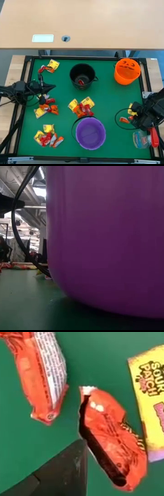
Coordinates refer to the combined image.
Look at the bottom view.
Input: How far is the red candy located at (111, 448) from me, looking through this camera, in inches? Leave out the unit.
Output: 6.8
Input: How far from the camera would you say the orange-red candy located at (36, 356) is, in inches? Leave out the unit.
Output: 6.4
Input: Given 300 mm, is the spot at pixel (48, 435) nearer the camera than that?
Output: Yep.
